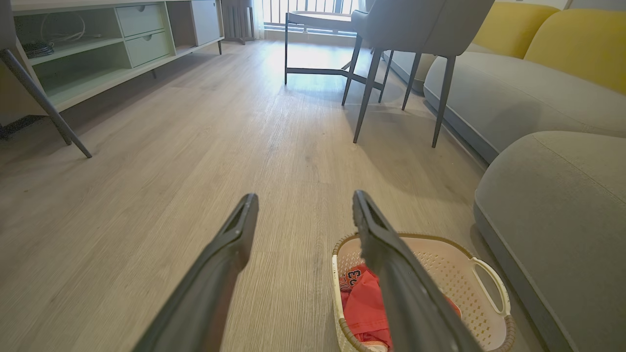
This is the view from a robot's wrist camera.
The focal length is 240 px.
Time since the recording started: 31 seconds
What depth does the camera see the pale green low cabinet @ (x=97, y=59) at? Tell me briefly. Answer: Along the camera's viewing axis, the pale green low cabinet @ (x=97, y=59) is 1.29 meters out.
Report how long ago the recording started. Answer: 31 seconds ago
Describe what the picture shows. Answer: A gripper is held over a living room's wood-look floor, with a basket holding red fabric nearby, a grey sofa with yellow cushions on the right, chairs ahead and a low cabinet on the left.
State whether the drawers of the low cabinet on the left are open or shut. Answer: The drawers are shut.
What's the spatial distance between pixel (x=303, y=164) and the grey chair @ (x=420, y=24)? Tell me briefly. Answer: Going straight from pixel (x=303, y=164) to the grey chair @ (x=420, y=24) covers 0.68 meters.
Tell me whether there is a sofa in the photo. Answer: Yes, there is a sofa on the right side.
